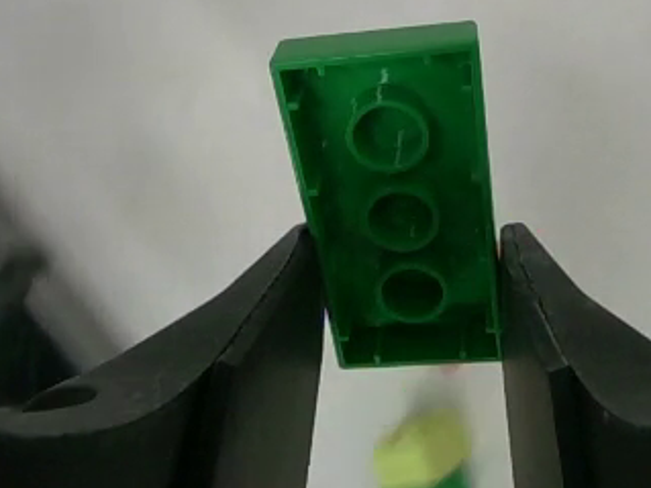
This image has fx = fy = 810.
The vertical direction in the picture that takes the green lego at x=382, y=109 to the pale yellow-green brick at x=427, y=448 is down.
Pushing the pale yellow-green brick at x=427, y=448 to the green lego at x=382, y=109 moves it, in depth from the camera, closer
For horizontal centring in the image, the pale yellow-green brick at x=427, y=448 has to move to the left.
